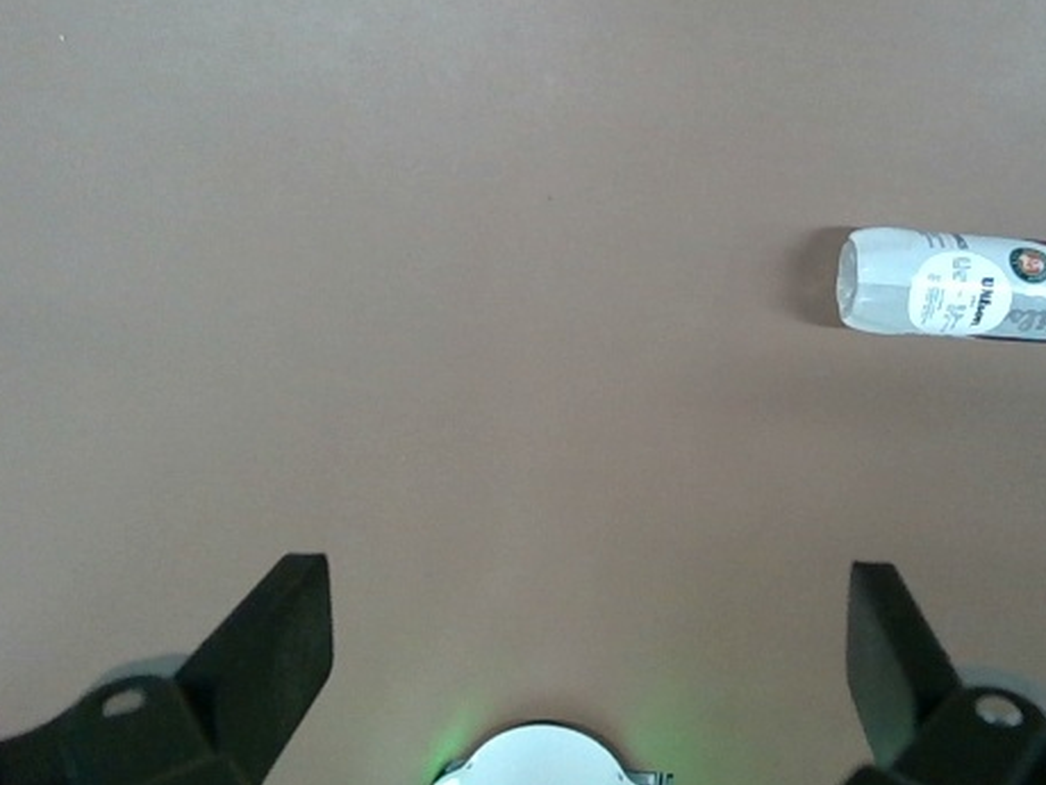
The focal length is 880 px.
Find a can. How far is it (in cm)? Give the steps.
Pixel: (903, 281)
Edge pixels: (999, 338), (1005, 240)
Size in pixels = √((1005 − 999)² + (338 − 240)²) = 98 px
True size ≈ 6.8 cm
Distance = focal length × true size / size in pixels = 880 × 6.8 / 98 = 61.1 cm
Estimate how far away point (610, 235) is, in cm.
65.8
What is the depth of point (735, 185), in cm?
65.2
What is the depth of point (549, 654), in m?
0.723
